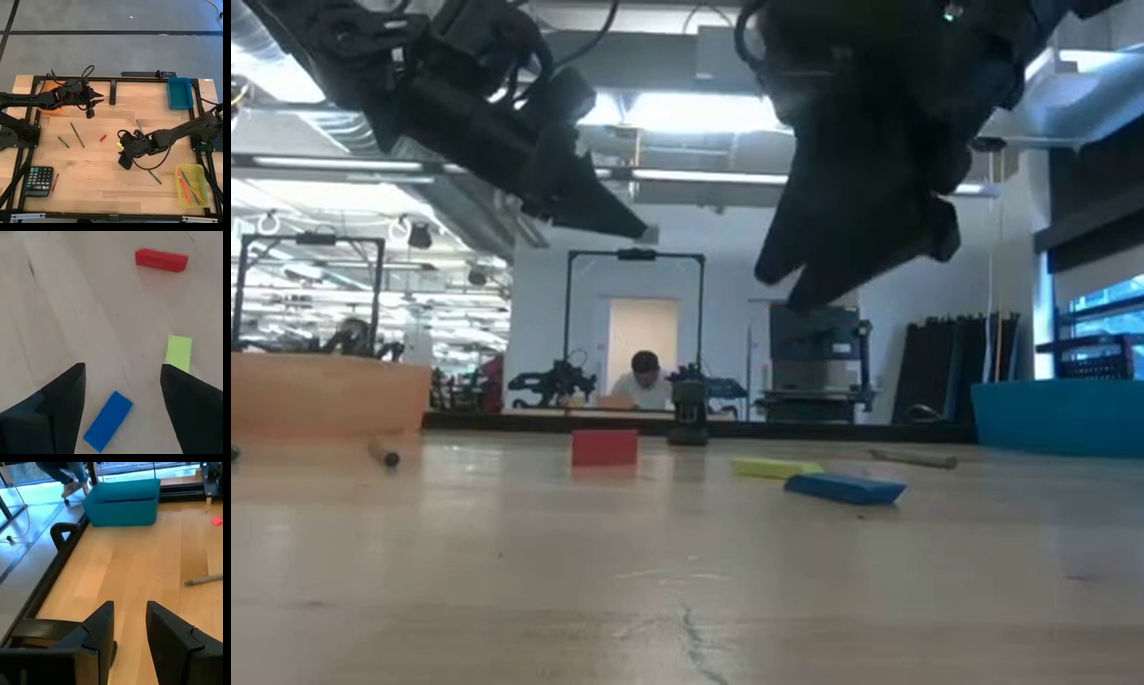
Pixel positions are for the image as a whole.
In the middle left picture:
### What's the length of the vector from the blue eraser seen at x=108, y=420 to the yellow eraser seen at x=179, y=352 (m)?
0.087

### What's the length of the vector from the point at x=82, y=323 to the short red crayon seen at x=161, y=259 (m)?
0.099

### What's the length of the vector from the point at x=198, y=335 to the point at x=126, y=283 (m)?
0.087

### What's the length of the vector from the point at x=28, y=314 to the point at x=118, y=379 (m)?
0.122

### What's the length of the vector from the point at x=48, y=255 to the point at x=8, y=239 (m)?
0.066

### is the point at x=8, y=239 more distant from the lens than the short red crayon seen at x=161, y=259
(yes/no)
yes

